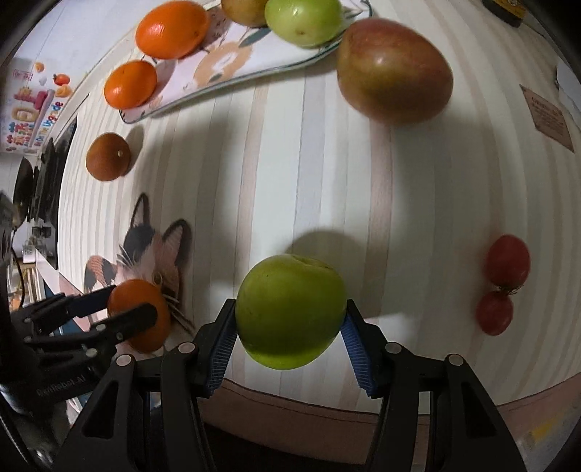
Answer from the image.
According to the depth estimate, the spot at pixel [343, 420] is 12.5 centimeters from the camera.
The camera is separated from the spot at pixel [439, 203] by 10.6 centimeters.
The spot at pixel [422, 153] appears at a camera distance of 10.8 centimeters.
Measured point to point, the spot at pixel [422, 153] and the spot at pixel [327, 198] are 6.6 centimeters apart.
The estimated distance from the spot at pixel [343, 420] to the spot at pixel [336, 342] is 7.0 centimeters.
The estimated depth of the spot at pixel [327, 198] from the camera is 12.7 centimeters.
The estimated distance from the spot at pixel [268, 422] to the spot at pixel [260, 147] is 21.2 centimeters.
